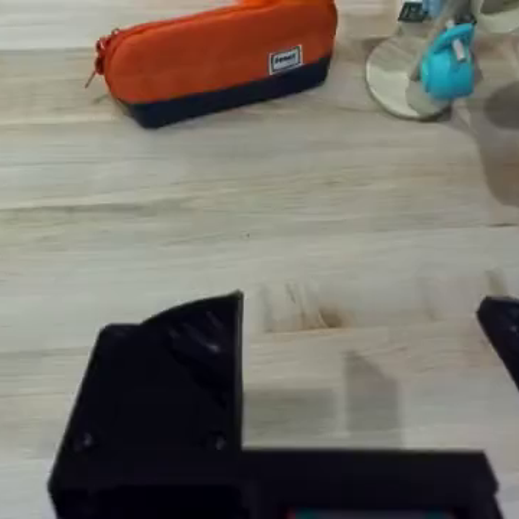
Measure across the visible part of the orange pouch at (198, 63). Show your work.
Actual size: about 23.3 cm
Edge pixels: (106, 86), (336, 31)
Apparent size = sqrt((336 - 106)^2 + (86 - 31)^2) = 236 px
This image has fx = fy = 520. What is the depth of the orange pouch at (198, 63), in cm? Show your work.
Depth = focal length * actual size / apparent size = 520 * 23.3 / 236 = 51.3 cm
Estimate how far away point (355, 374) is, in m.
0.479
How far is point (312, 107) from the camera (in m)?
0.561
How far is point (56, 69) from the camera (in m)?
0.562
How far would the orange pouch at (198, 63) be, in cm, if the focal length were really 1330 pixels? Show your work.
Depth = focal length * actual size / apparent size = 1330 * 23.3 / 236 = 131.3 cm
